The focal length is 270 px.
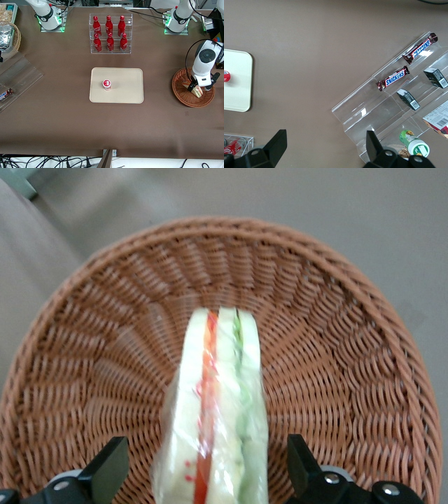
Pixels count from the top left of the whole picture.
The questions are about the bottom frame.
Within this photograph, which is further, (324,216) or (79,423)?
(324,216)

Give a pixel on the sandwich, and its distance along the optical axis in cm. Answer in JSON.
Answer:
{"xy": [220, 399], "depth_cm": 14.3}

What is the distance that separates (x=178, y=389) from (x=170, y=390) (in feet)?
0.122

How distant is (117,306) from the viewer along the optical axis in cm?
23.0

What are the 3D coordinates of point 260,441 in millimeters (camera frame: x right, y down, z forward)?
(16, 49, 131)

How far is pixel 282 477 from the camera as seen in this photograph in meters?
0.207

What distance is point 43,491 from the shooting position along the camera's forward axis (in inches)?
3.86

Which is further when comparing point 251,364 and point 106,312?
point 106,312

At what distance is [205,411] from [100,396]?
0.136m

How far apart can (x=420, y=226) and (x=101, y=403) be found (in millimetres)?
322

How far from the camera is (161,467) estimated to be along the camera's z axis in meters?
0.122

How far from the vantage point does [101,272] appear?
208 millimetres

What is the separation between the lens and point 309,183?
0.859ft

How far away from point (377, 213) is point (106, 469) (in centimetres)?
29.1

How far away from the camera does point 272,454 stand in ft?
0.686

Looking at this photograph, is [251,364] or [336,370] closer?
[251,364]

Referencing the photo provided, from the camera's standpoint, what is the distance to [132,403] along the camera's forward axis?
223 mm

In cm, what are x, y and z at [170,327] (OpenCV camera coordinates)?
(-4.7, -1.1, 23.2)
